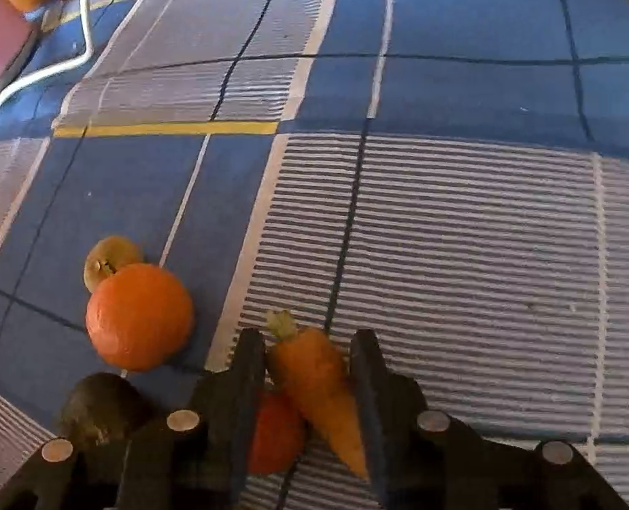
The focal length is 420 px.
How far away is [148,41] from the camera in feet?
0.797

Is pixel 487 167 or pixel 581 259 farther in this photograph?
pixel 487 167

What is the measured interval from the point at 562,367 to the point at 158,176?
0.610 ft

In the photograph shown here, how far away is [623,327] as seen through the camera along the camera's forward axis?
0.110 meters

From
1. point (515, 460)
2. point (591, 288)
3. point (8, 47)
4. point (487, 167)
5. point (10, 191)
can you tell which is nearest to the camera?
point (515, 460)

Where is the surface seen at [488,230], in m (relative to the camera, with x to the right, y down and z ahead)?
(0.061, -0.008, 0.137)

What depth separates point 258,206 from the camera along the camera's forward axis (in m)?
0.166

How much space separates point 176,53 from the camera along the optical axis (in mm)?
226

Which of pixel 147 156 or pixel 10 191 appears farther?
pixel 10 191

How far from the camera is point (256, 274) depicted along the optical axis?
155 millimetres

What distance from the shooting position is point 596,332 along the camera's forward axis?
0.369ft

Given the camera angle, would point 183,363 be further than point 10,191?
No

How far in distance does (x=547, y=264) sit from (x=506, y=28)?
0.115 meters

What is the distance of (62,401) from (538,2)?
28.3 cm

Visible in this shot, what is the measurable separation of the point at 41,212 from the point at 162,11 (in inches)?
6.74

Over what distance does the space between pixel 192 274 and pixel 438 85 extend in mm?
131

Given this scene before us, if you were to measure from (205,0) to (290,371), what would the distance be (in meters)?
0.256

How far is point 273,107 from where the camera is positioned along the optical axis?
0.185 m

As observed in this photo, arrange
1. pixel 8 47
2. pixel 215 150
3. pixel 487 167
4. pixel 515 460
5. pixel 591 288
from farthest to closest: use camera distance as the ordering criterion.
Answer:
pixel 8 47, pixel 215 150, pixel 487 167, pixel 591 288, pixel 515 460

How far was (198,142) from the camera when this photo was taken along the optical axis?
0.190 meters

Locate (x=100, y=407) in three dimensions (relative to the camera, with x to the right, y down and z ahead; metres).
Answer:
(-0.072, 0.053, 0.123)

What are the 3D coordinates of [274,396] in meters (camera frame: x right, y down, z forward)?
(-0.012, 0.042, 0.118)

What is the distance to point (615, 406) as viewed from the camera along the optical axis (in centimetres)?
10.1
